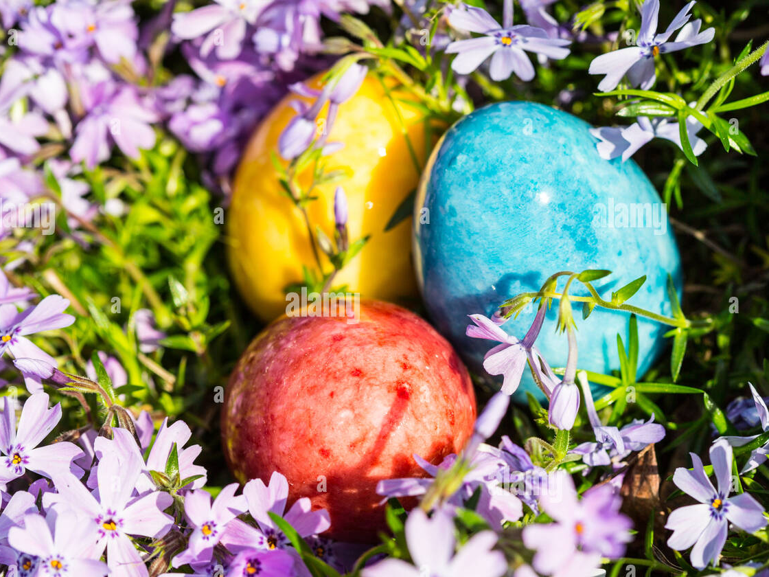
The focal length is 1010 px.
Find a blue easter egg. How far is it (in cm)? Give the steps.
Position in the image: (536, 232)
Endpoints: (432, 154), (664, 326)
Apparent size = √((664 - 432)² + (326 - 154)²) = 289 px
Real size ≈ 4.6 cm
Depth = focal length × real size / apparent size = 1010 × 4.6 / 289 = 16.1 cm
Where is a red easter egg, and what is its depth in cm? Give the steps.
Position in the image: (346, 407)
Endpoints: (223, 439), (467, 377)
Apparent size = √((467 - 223)² + (439 - 377)²) = 252 px
Real size ≈ 3.9 cm
Depth = focal length × real size / apparent size = 1010 × 3.9 / 252 = 15.6 cm
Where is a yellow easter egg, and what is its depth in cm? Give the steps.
Position in the image: (364, 184)
Endpoints: (244, 298), (415, 98)
Apparent size = √((415 - 244)² + (298 - 98)²) = 263 px
Real size ≈ 4.7 cm
Depth = focal length × real size / apparent size = 1010 × 4.7 / 263 = 18.0 cm
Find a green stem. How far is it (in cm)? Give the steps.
Position in the image: (616, 307)
Endpoints: (515, 297), (706, 325)
Apparent size = √((706 - 515)² + (325 - 297)²) = 193 px
Real size ≈ 3.1 cm
Depth = focal length × real size / apparent size = 1010 × 3.1 / 193 = 16.2 cm
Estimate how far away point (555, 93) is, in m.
0.193
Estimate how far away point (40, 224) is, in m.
0.193
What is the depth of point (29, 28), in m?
0.191
